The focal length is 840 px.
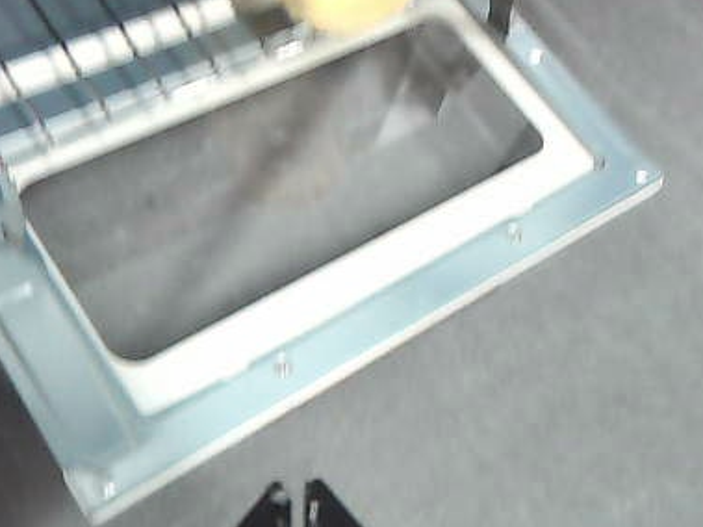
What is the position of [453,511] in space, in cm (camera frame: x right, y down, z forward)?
(4.2, 10.1, 34.2)

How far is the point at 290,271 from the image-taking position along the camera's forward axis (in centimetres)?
37.6

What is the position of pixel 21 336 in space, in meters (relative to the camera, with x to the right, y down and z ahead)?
(-0.117, 0.026, 0.291)

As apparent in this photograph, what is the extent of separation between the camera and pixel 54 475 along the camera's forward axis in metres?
0.308

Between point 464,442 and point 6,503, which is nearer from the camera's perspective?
point 6,503

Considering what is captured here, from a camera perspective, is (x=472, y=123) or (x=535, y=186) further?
(x=472, y=123)

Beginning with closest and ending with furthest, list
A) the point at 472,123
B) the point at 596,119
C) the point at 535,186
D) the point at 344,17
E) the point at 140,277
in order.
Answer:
the point at 344,17 < the point at 140,277 < the point at 535,186 < the point at 596,119 < the point at 472,123

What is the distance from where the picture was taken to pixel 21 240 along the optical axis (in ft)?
1.014

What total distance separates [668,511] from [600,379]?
0.205 ft

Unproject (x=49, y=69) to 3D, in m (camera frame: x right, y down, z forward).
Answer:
(-0.120, -0.077, 0.333)

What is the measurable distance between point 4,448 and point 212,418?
0.275ft

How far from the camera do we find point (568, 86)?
1.371ft

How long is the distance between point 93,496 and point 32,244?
0.100 metres

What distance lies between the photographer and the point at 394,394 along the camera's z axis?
1.182 feet

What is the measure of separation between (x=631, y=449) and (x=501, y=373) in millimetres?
65

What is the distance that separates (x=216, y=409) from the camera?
0.296 m

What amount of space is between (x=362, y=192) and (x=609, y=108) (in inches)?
6.28

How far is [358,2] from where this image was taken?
323 millimetres

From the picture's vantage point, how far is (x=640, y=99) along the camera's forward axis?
1.595 ft

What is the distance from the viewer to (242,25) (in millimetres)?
389

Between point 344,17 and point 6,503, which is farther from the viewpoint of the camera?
point 344,17

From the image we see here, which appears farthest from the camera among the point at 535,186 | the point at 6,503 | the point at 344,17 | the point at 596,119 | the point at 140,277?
the point at 596,119

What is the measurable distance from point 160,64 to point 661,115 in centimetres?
27.9
